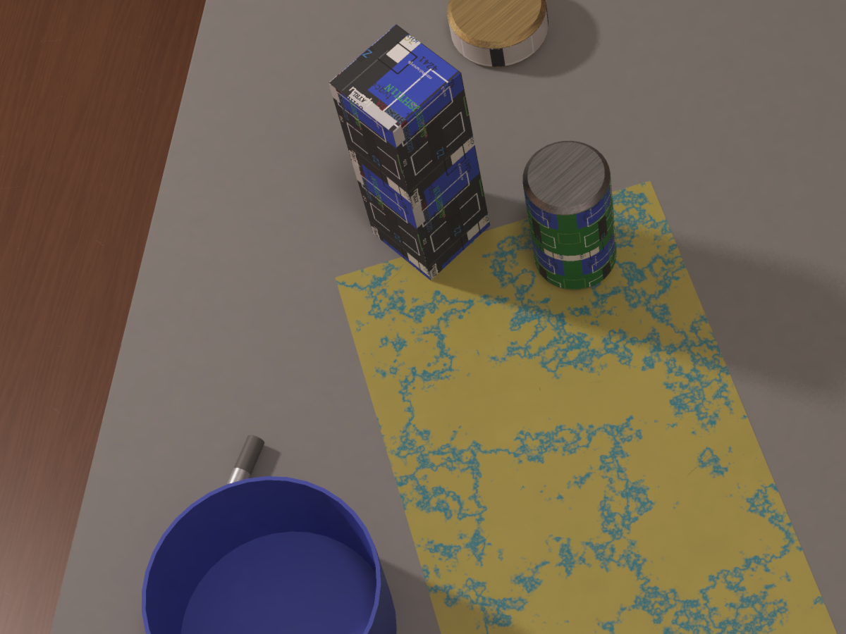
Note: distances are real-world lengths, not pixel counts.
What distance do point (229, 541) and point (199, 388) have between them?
0.481 feet

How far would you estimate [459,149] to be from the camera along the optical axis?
1430 millimetres

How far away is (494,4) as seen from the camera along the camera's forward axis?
1611 mm

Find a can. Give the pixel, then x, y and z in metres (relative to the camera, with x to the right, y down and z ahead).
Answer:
(570,214), at (0.110, -0.076, 1.403)

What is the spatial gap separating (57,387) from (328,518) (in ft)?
4.097

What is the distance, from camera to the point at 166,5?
285.9cm

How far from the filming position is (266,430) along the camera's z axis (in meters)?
1.483

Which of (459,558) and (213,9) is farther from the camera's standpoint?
(213,9)

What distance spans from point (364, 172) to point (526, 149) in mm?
180

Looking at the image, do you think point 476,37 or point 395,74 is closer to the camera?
point 395,74

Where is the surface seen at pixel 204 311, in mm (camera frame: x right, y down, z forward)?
(-178, -5, 1543)

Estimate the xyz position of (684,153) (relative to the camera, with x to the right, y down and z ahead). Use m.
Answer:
(0.216, -0.135, 1.556)

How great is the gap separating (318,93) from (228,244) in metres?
0.163

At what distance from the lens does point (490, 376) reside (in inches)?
58.25

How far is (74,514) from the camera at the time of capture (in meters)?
2.466

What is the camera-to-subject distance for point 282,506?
1.394 metres

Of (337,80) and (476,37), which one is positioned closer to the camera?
(337,80)

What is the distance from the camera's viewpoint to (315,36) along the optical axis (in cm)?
166.4
